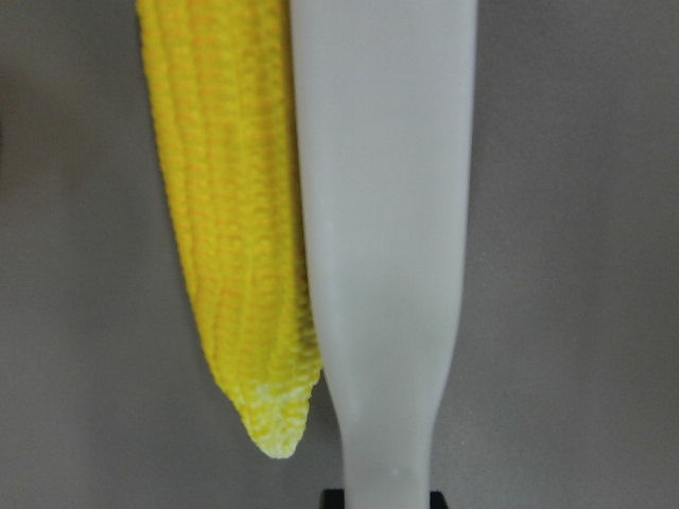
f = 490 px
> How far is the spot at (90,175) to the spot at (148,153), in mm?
23mm
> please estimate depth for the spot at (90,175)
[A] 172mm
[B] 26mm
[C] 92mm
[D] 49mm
[A]
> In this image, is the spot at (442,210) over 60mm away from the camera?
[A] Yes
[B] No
[A]
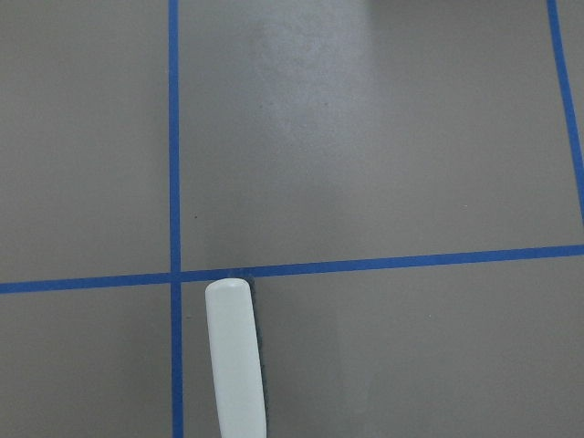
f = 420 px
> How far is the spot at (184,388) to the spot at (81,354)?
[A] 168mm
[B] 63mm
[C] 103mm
[C]
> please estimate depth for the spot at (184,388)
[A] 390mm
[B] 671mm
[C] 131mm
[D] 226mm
[A]
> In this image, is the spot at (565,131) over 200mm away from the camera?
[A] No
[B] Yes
[B]
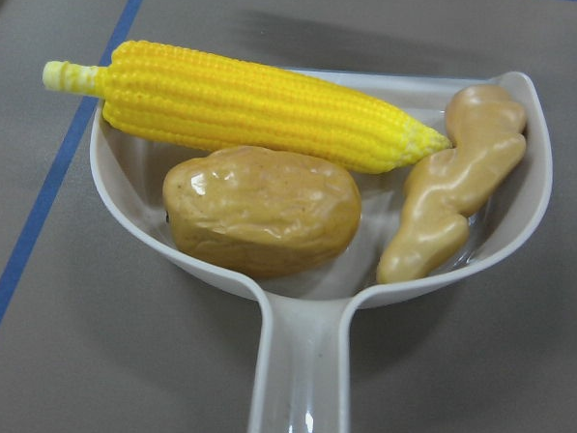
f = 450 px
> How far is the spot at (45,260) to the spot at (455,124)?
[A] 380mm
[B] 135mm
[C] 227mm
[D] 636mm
[C]
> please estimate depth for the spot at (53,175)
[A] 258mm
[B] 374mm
[A]
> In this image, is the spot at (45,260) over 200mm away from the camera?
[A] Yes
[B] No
[A]
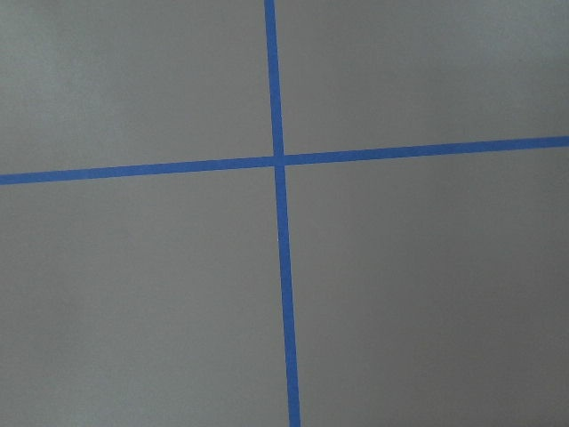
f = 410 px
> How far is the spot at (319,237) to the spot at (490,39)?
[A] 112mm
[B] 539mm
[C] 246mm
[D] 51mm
[C]
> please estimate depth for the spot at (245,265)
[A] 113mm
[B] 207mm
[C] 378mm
[C]
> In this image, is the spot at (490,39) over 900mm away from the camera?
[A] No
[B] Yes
[A]
